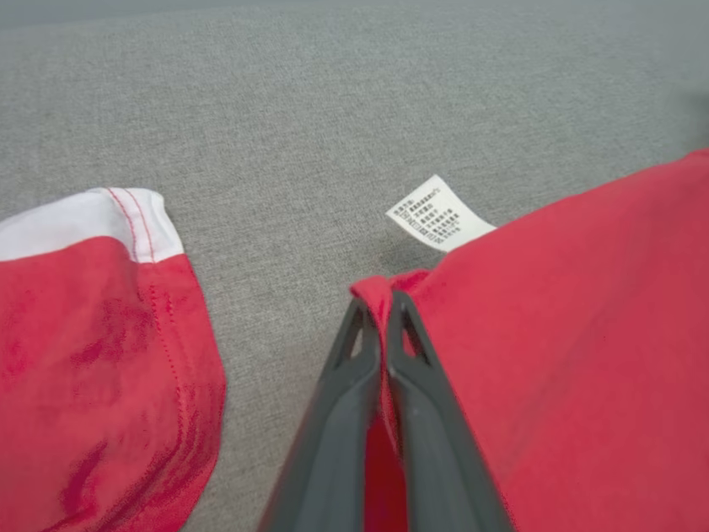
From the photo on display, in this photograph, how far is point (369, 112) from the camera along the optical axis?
21.7 centimetres

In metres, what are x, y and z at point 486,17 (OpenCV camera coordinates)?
(0.098, -0.185, 0.293)

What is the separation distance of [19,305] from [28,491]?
0.166 feet

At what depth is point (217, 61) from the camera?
23.6cm

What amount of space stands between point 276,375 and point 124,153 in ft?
0.408

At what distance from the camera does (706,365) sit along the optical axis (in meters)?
0.147

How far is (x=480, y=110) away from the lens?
0.739ft

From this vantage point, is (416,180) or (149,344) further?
(416,180)

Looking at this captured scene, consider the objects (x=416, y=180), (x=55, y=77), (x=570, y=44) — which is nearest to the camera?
(x=416, y=180)

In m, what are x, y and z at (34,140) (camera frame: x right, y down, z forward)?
(-0.144, -0.057, 0.194)

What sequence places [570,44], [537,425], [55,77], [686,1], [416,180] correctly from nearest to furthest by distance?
1. [537,425]
2. [416,180]
3. [55,77]
4. [570,44]
5. [686,1]

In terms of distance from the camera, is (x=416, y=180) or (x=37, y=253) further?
(x=416, y=180)

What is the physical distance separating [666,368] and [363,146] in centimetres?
15.8

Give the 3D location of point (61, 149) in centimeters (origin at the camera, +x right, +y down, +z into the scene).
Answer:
(-13.0, -5.2, 19.2)

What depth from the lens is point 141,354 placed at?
0.129m

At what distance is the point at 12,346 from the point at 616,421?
0.611ft

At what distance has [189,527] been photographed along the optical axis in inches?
5.03

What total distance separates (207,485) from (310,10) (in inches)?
11.14

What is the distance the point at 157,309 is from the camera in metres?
0.142

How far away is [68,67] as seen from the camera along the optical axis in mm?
226

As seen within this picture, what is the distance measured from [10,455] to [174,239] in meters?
0.081

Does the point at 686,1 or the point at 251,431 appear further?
the point at 686,1

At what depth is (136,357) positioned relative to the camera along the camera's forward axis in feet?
0.418
